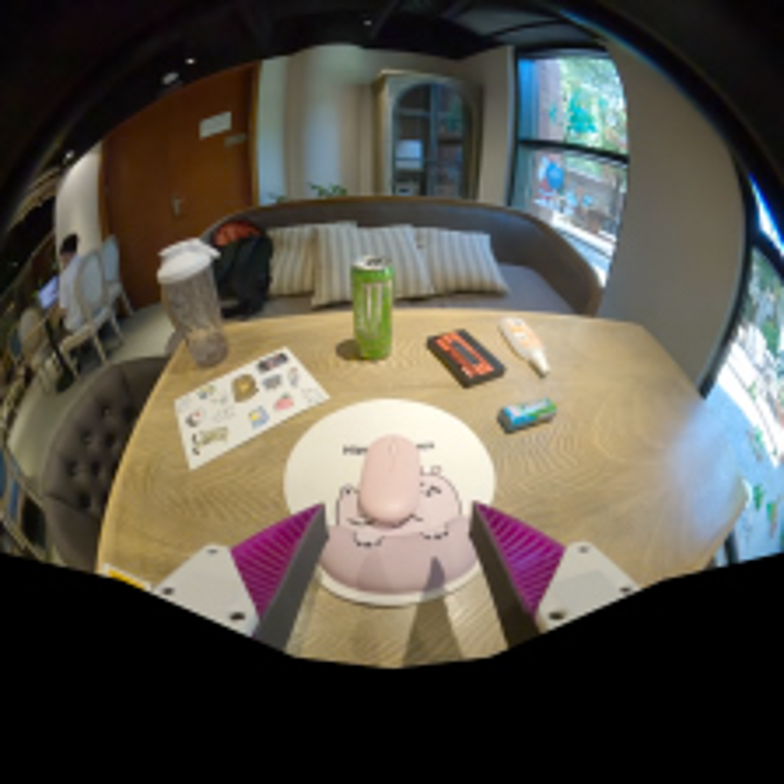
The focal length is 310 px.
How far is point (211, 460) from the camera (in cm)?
32.6
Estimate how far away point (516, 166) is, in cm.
163.5
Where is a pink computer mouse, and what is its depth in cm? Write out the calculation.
Position in the image: (390, 470)
Edges: (362, 479), (418, 479)
Apparent size = 418 - 362 = 56 px
Physical size ≈ 5.8 cm
Depth = focal length × physical size / apparent size = 310 × 5.8 / 56 = 32.1 cm
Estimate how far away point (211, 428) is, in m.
0.361
